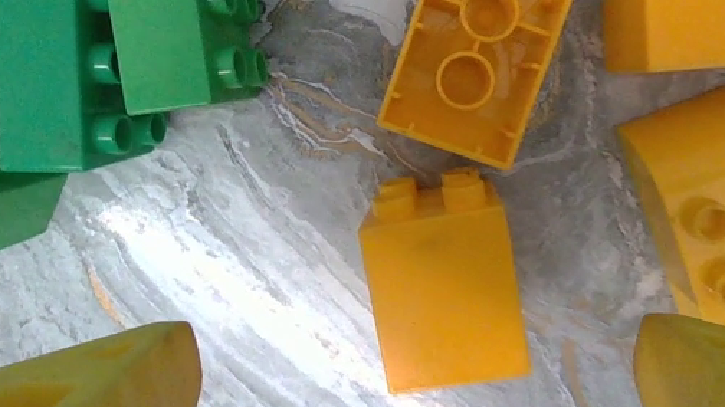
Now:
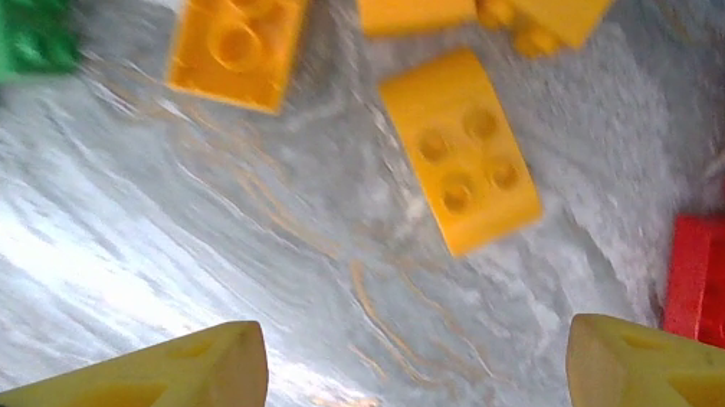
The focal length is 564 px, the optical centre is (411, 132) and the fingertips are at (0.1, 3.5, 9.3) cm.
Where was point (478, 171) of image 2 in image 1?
out of view
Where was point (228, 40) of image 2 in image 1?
[454, 71]
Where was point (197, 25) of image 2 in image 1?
[419, 49]
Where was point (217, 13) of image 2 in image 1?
[445, 36]
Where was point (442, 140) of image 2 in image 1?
[717, 211]
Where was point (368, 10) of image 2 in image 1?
[656, 42]
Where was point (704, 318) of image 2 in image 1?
out of view
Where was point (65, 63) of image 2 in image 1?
[253, 85]
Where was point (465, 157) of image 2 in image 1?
out of view
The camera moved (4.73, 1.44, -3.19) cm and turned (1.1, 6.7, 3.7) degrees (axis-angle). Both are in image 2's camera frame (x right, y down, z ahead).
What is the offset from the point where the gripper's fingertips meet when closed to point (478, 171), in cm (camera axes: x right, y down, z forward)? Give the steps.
Same point in image 1: out of view, so can't triangulate
Depth by eye: about 16.8 cm
Right of the camera = (x - centre x) * depth / focal length = (478 - 411) * 16.8 / 564 = 2.0 cm
Down from the camera = (y - centre y) * depth / focal length = (171 - 132) * 16.8 / 564 = 1.2 cm
From the fingertips = (right, down, depth) - fingertips = (2.0, 1.2, 16.8) - (0.1, 3.5, 9.3) = (1.9, -2.3, 7.5) cm
Would the fingertips close on that exact spot? no
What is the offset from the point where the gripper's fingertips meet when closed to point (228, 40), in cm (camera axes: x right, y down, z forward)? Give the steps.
Same point in image 1: (454, 71)
Lens distortion: small
With the camera's turn undone = (454, 71) rotated by (-1.1, -6.7, -3.7) degrees = (384, 82)
Parallax in x = 384 - 228 = 156 px
Pixels from centre = 384 - 411 = -27 px
Depth = (focal length * move right - pixels from centre * move ahead) / parallax = (564 * 4.73 - (-27) * (-3.19)) / 156 = (2667.72 - 86.13) / 156 = 2581.59 / 156 = 16.5 cm
Right of the camera = (x - centre x) * depth / focal length = (228 - 411) * 16.5 / 564 = -5.4 cm
Down from the camera = (y - centre y) * depth / focal length = (40 - 132) * 16.5 / 564 = -2.7 cm
From the fingertips = (right, down, depth) - fingertips = (-5.4, -2.7, 16.5) - (0.1, 3.5, 9.3) = (-5.5, -6.2, 7.2) cm
Would the fingertips close on that exact spot? no
